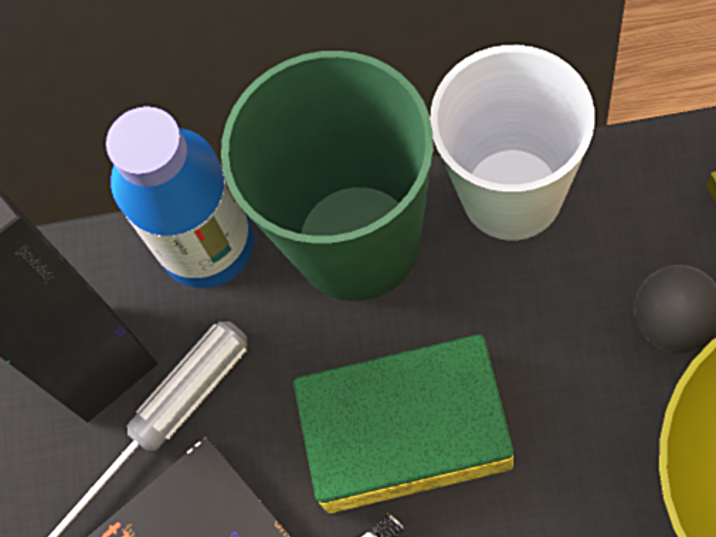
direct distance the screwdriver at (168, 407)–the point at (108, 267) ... 8.7 cm
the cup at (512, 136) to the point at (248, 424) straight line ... 18.6 cm
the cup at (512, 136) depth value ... 61.1 cm
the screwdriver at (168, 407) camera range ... 58.1 cm
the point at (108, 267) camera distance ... 62.9 cm
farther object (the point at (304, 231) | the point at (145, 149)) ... The point at (304, 231)
